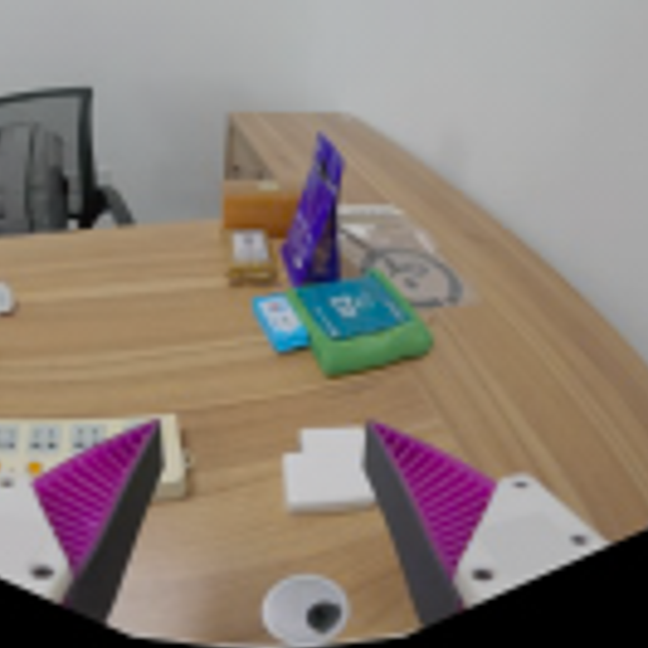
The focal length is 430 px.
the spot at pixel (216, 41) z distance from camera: 1.339 m.
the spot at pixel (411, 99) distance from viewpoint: 1.097 m.
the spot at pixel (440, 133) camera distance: 1.031 m.
